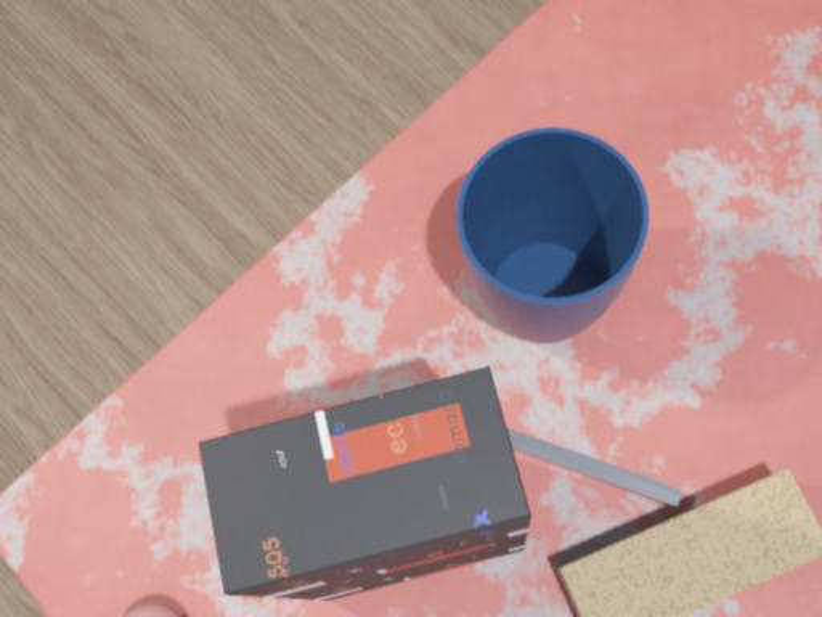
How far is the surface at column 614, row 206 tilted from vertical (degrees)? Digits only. 4
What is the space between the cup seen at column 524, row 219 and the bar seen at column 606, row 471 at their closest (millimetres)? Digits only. 53
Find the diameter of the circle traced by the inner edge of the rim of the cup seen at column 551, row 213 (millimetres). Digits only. 91
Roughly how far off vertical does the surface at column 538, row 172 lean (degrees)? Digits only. 4
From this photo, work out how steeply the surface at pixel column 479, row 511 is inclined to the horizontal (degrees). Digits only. 0
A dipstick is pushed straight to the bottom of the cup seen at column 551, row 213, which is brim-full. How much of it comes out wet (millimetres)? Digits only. 123
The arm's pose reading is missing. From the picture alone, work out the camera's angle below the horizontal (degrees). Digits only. 71
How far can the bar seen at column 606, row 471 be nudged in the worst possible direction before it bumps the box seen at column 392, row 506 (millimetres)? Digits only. 4
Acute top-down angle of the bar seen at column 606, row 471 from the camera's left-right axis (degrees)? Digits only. 21
